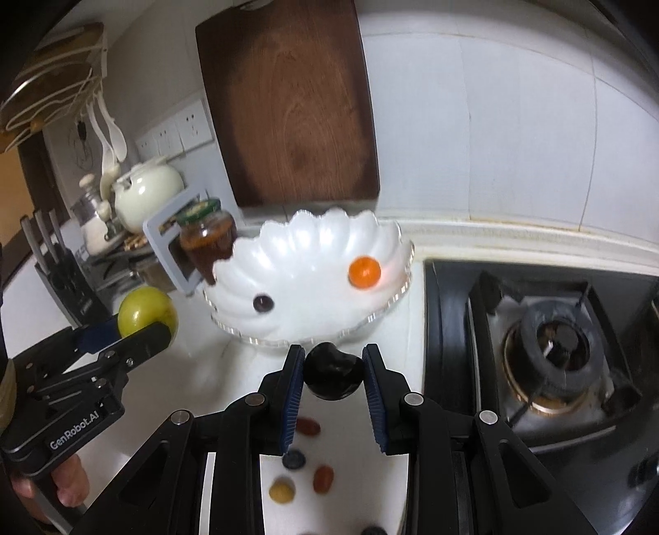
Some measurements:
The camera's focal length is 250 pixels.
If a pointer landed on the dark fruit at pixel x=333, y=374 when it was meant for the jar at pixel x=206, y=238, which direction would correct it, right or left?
Left.
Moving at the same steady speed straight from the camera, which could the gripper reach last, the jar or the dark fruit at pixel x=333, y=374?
The jar.
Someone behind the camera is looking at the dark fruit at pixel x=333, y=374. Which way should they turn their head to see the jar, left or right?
Left.
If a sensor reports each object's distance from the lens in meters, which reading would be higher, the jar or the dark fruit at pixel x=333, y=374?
The jar.
